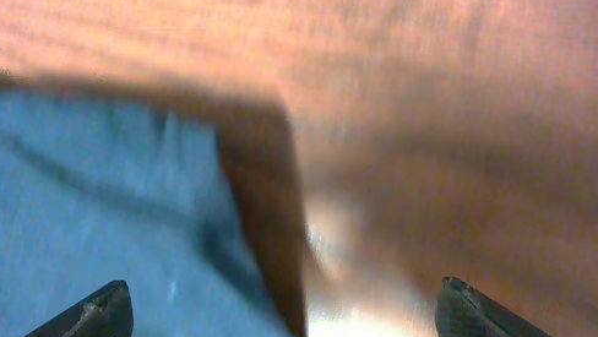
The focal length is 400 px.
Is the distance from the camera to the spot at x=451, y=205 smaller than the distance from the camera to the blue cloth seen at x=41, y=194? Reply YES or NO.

YES

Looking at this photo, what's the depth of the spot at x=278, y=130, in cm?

13.5 cm

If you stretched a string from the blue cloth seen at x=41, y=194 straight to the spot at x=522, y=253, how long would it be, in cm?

17.9 cm

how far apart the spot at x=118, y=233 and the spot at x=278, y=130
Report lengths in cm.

7.4 cm

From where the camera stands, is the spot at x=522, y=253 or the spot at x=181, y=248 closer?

the spot at x=522, y=253

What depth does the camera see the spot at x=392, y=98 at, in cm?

12.4 cm

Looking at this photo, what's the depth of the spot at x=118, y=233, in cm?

15.0 cm

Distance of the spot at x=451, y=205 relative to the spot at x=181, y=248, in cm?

9.1 cm

